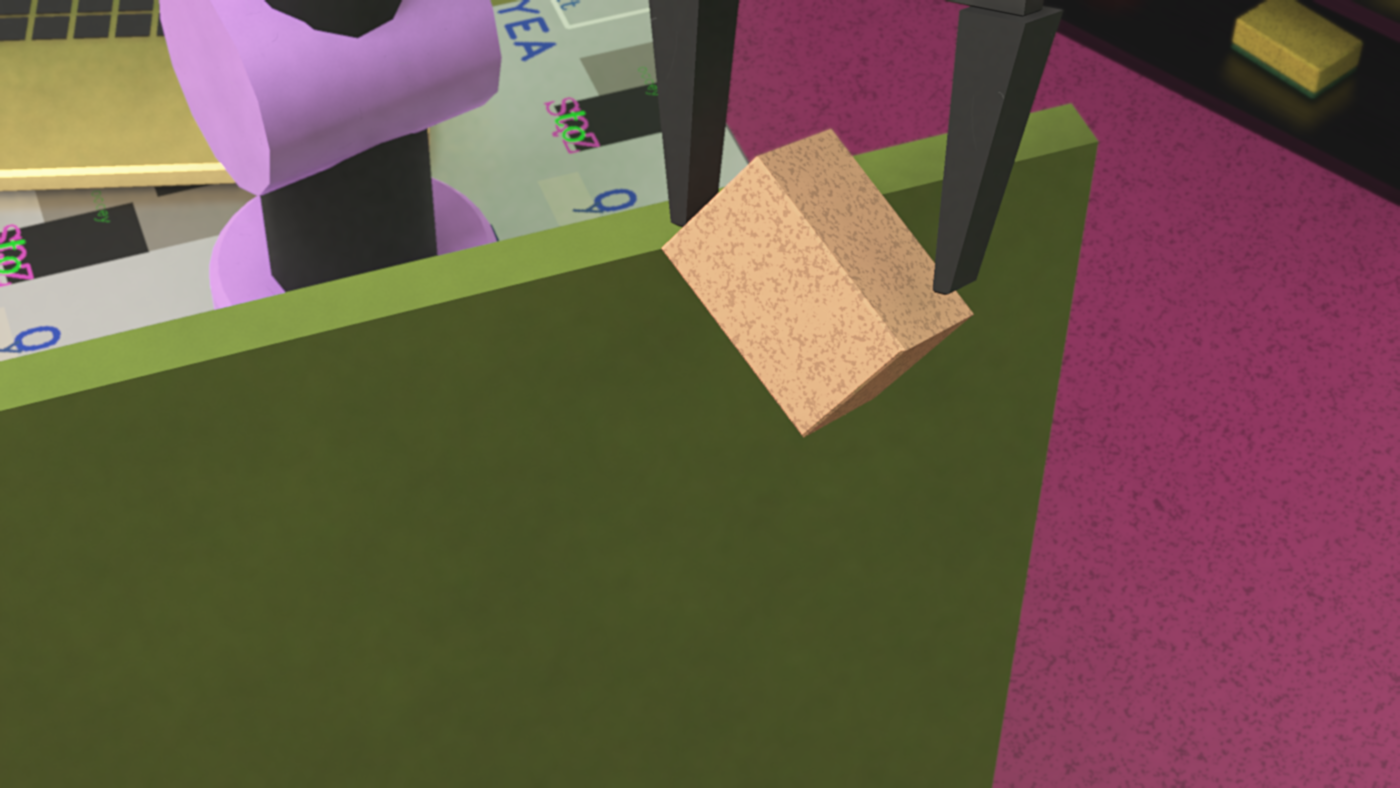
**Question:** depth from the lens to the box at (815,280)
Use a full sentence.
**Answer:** From where the picture was taken, the box at (815,280) is about 71.5cm away.

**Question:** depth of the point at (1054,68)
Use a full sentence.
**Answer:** From where the picture was taken, the point at (1054,68) is about 244.3cm away.

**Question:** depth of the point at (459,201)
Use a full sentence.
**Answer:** From where the picture was taken, the point at (459,201) is about 112.0cm away.

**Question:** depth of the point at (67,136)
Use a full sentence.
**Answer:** From where the picture was taken, the point at (67,136) is about 118.0cm away.

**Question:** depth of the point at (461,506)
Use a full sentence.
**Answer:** From where the picture was taken, the point at (461,506) is about 87.2cm away.

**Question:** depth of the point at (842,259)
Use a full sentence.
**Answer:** From where the picture was taken, the point at (842,259) is about 71.3cm away.

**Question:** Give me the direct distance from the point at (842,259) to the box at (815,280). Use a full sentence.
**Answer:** The distance of the point at (842,259) from the box at (815,280) is about 0.9cm.

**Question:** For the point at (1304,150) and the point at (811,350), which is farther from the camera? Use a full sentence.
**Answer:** Out of the point at (1304,150) and the point at (811,350), the one further from the camera is the point at (1304,150).

